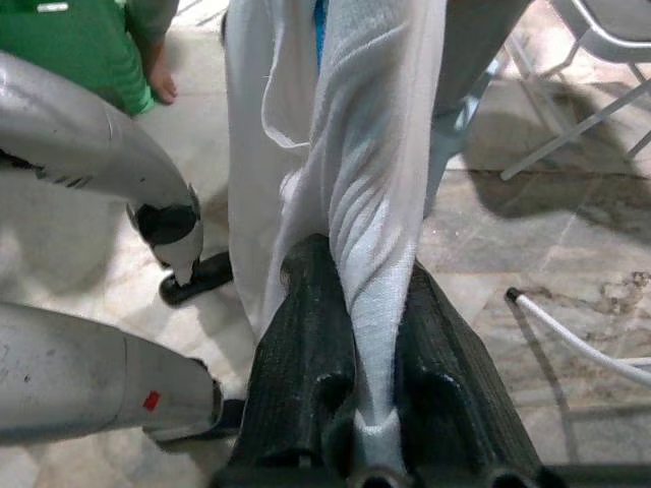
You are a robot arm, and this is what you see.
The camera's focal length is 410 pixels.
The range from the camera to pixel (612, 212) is 42.3 inches.
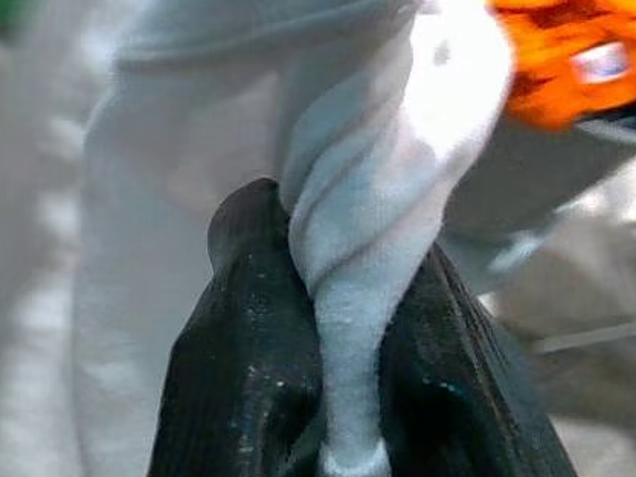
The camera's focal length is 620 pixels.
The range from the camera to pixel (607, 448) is 44.1 inches.
